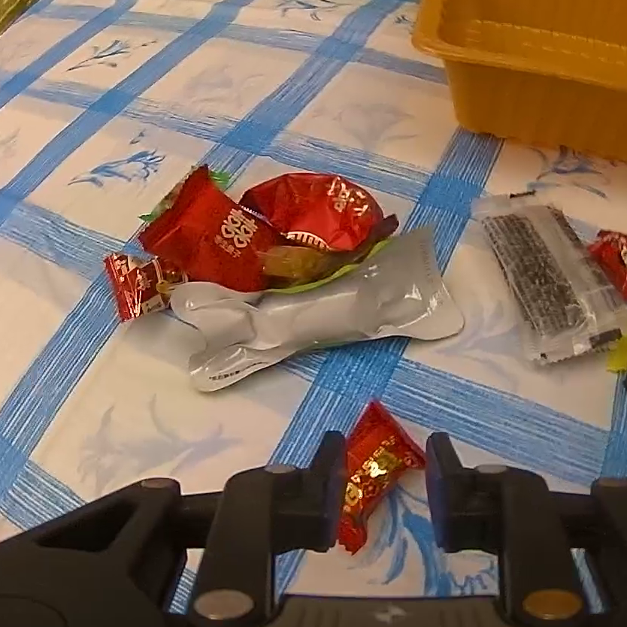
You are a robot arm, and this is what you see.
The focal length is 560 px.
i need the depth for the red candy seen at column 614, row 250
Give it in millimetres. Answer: 247
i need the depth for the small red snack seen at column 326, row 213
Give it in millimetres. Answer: 231
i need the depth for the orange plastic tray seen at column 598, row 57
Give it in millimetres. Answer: 381
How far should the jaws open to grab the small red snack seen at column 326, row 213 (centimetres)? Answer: 3.2
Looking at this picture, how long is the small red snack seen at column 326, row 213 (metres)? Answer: 0.050
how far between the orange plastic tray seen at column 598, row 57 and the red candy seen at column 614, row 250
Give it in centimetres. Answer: 22.1
